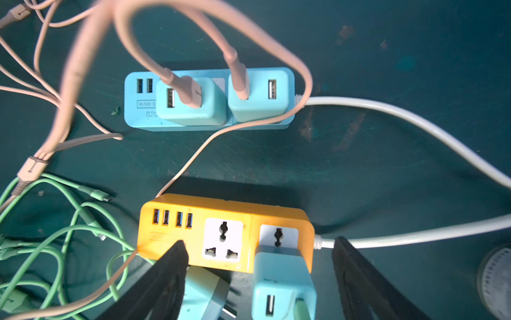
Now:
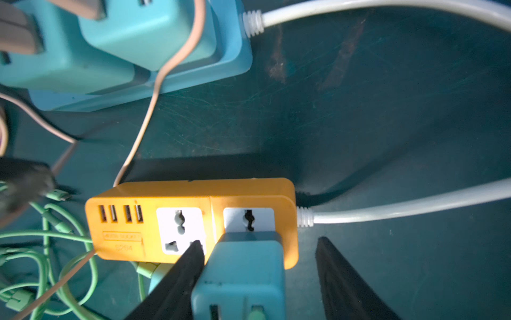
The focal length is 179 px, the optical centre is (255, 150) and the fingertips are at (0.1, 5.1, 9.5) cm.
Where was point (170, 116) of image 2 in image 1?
[221, 148]
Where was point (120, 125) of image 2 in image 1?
[177, 146]
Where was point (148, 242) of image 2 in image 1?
[191, 246]
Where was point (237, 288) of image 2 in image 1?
[287, 285]
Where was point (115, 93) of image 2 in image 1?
[195, 127]
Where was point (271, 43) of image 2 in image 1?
[305, 114]
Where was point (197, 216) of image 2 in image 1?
[238, 228]
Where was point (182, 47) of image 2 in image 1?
[273, 117]
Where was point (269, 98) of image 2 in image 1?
[298, 149]
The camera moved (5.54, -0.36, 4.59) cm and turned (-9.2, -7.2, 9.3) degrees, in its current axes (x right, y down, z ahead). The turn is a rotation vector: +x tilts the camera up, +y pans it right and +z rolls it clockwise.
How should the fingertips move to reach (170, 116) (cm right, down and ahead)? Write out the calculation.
In image 1: (221, 148)
Lens distortion: small
Corrected for the turn = (221, 148) rotated by (9.2, 7.2, -9.3) degrees = (241, 123)
Shift in x = 241 - 170 = 71 px
Pixels from centre = 241 - 255 = -14 px
Depth = (focal length * move right - pixels from centre * move ahead) / shift = (179 * 5.54 - (-14) * 4.59) / 71 = (991.66 - (-64.26)) / 71 = 1055.92 / 71 = 14.9 cm
Right of the camera ≈ -7.1 cm
Down from the camera ≈ -2.6 cm
From the fingertips = (right, down, depth) - fingertips = (-7.1, -2.6, 14.9) - (0.1, 5.1, 9.5) = (-7.2, -7.7, 5.4) cm
Between the fingers? no
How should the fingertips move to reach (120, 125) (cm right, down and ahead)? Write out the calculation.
In image 1: (177, 146)
Lens distortion: small
Corrected for the turn = (177, 146) rotated by (9.2, 7.2, -9.3) degrees = (200, 128)
Shift in x = 200 - 120 = 80 px
Pixels from centre = 200 - 255 = -55 px
Depth = (focal length * move right - pixels from centre * move ahead) / shift = (179 * 5.54 - (-55) * 4.59) / 80 = (991.66 - (-252.45)) / 80 = 1244.11 / 80 = 15.6 cm
Right of the camera ≈ -11.8 cm
Down from the camera ≈ -2.0 cm
From the fingertips = (right, down, depth) - fingertips = (-11.8, -2.0, 15.6) - (0.1, 5.1, 9.5) = (-11.9, -7.1, 6.1) cm
Between the fingers? no
